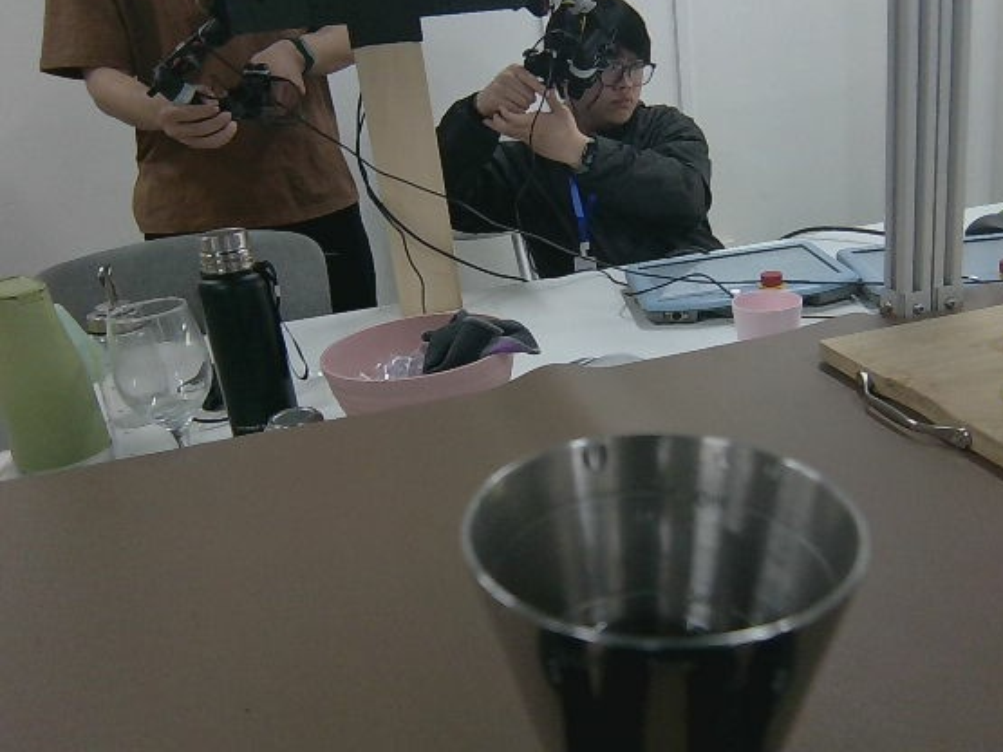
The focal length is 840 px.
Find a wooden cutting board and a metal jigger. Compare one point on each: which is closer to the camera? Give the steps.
Wooden cutting board: pixel (940, 378), depth ≈ 59.4 cm
Metal jigger: pixel (667, 579), depth ≈ 12.4 cm
Comparison: 12.4 < 59.4
Answer: metal jigger
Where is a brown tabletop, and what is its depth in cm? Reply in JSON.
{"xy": [273, 572], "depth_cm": 47.7}
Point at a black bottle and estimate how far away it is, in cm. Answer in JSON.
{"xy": [237, 328], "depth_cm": 83.4}
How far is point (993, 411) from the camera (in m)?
0.538
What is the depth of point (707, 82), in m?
2.754
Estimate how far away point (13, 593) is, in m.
0.481
